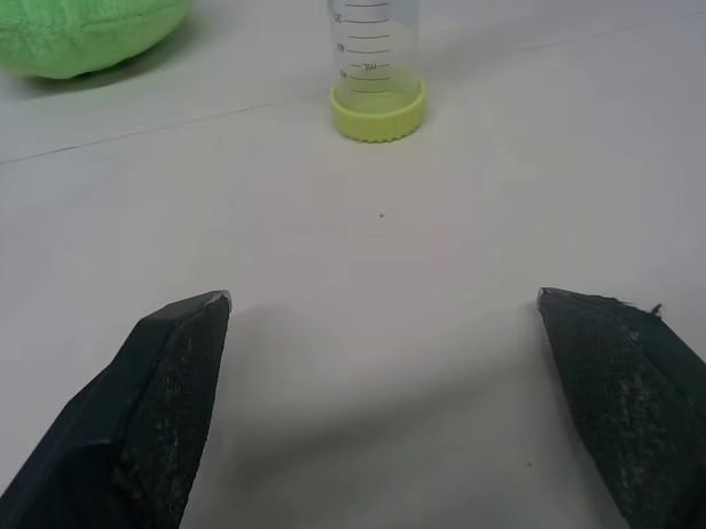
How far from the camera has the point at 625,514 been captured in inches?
2.77

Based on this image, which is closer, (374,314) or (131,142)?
(374,314)

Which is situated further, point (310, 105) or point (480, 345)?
point (310, 105)

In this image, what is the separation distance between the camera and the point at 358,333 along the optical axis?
10.9 cm

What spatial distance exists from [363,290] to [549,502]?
0.200 ft

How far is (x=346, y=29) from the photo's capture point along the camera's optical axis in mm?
142

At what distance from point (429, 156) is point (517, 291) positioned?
0.063m

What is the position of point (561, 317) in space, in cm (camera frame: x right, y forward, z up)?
(4.2, 9.2, -1.1)

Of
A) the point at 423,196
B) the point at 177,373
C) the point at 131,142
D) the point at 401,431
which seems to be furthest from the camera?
the point at 131,142

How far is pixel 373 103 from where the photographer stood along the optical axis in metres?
0.156

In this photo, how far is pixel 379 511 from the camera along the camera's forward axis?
3.30 inches

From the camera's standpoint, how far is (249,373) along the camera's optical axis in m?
0.103

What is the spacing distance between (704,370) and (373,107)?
0.124 metres

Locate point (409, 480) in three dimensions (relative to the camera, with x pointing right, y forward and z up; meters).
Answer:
(0.011, 0.087, -0.042)

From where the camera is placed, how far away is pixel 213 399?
0.093 meters

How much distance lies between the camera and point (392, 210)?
13.9cm

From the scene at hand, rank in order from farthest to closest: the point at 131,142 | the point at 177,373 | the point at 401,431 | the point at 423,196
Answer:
the point at 131,142, the point at 423,196, the point at 401,431, the point at 177,373

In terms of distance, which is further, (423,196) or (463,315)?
(423,196)

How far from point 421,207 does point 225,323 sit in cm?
6.9

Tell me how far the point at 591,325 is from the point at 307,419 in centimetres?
5.9

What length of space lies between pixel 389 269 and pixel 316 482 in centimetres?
5.6

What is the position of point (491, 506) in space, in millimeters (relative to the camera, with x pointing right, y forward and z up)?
(25, 83, -45)

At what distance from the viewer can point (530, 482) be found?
8.4 cm
